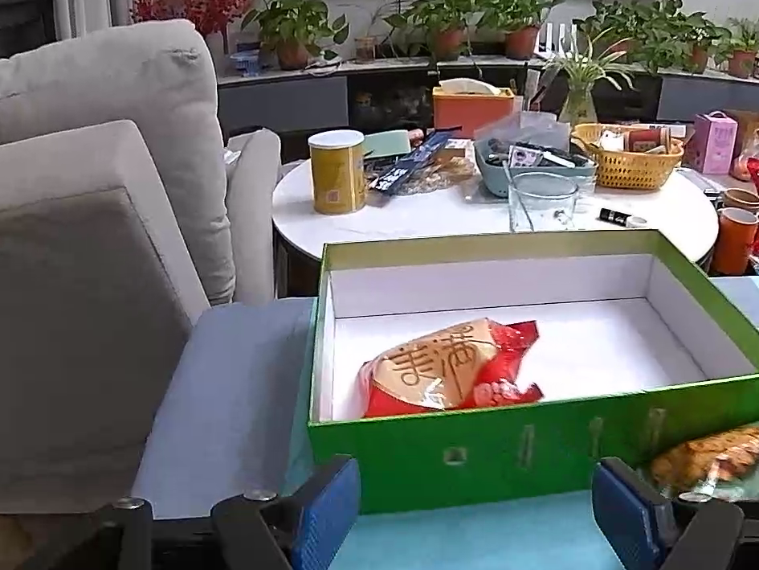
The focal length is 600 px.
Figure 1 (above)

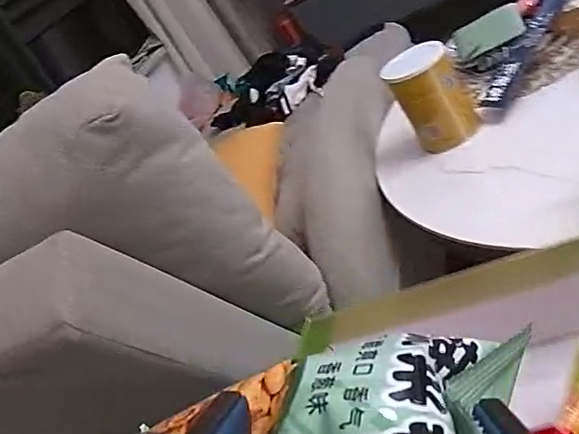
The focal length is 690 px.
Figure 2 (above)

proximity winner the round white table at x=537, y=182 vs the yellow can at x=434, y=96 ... the round white table
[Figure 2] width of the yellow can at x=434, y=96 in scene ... 80mm
